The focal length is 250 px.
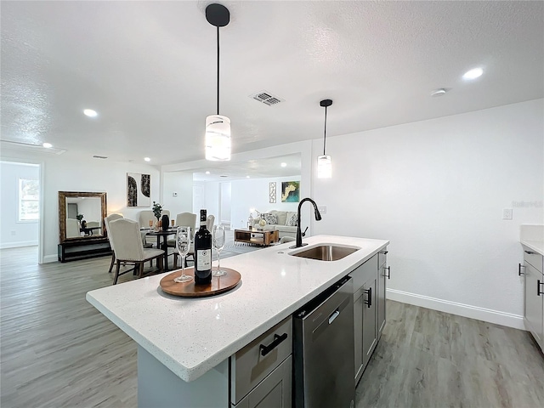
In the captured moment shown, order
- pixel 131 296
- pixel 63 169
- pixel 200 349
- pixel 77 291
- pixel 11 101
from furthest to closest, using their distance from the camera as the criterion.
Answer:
pixel 63 169 > pixel 77 291 > pixel 11 101 > pixel 131 296 > pixel 200 349

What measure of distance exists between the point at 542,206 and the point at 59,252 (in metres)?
7.71

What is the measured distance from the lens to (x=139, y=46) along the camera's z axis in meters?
1.61

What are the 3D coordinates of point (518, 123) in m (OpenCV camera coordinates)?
(2.47, -0.81, 2.47)

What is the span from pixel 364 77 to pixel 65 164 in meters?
6.25

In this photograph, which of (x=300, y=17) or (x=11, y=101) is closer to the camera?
(x=300, y=17)

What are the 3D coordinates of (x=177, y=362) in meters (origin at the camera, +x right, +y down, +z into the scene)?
(-0.24, 0.41, 0.64)

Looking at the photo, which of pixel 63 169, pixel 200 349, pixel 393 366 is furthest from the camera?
pixel 63 169

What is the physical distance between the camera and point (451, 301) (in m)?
2.81

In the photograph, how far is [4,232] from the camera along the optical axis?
669 centimetres

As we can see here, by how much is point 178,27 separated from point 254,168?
18.0 feet

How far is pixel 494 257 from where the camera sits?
259 centimetres

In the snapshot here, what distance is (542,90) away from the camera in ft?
7.20

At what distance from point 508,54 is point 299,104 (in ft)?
5.21

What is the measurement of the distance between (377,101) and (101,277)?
186 inches

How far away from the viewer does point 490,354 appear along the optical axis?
2.05 metres

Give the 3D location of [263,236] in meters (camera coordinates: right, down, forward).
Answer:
(-0.22, 0.89, 6.73)

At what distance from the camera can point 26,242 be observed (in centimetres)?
708

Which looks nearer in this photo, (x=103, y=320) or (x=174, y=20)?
(x=174, y=20)

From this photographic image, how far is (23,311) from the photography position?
110 inches

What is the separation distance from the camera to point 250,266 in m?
1.57

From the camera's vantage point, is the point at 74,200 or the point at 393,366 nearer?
the point at 393,366

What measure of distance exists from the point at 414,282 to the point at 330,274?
230cm
